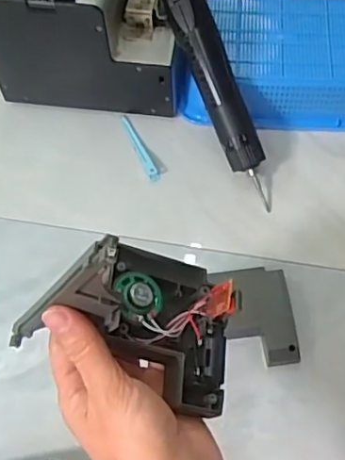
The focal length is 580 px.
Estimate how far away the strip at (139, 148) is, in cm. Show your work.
Opposite edges: (124, 115), (157, 179)
True size ≈ 7.2 cm
Size in the image = √((157 - 124)² + (179 - 115)²) = 72 px
Depth = focal length · true size / size in the image = 580 · 7.2 / 72 = 58.0 cm
